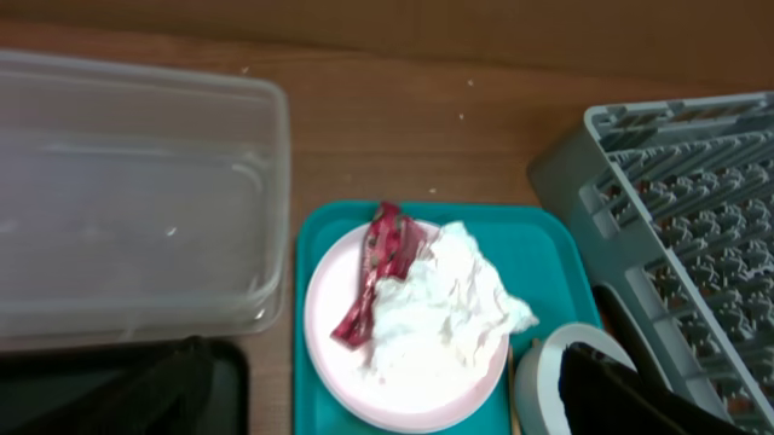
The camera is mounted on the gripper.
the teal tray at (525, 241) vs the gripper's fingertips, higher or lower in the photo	higher
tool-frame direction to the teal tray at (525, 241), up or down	down
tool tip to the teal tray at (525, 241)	0.373 m
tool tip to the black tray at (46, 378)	0.317 m
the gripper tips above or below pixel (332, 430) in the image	above
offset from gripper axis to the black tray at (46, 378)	left 0.245 m, down 0.154 m
